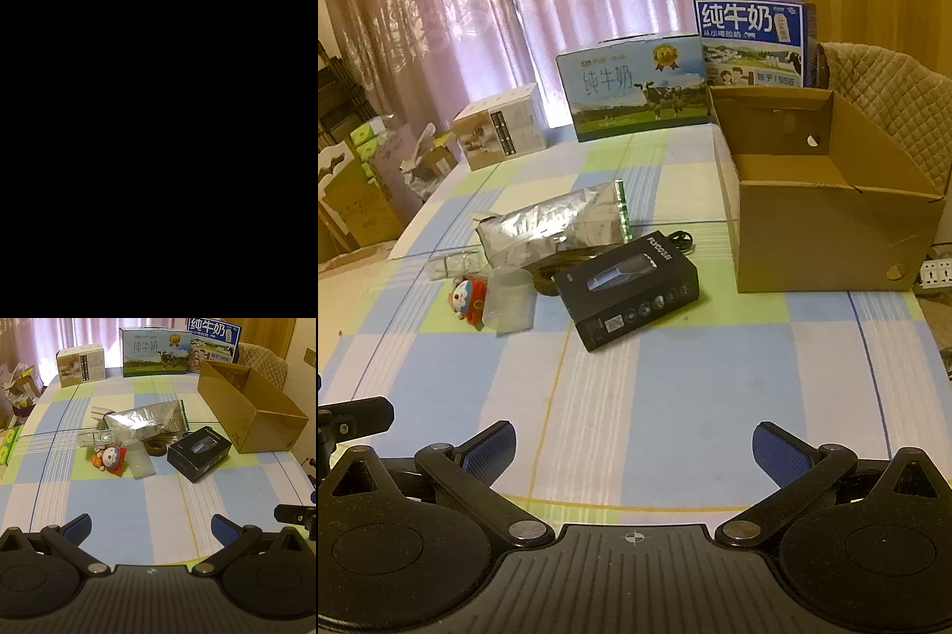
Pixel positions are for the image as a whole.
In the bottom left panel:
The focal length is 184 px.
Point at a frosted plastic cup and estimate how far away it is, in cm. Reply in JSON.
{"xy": [140, 459], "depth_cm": 38.1}
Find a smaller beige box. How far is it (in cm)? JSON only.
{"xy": [80, 365], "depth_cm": 56.2}
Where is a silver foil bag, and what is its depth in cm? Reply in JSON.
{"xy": [147, 419], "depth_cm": 39.0}
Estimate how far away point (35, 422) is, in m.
0.469
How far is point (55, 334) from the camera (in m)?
1.074
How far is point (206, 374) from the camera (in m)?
0.515
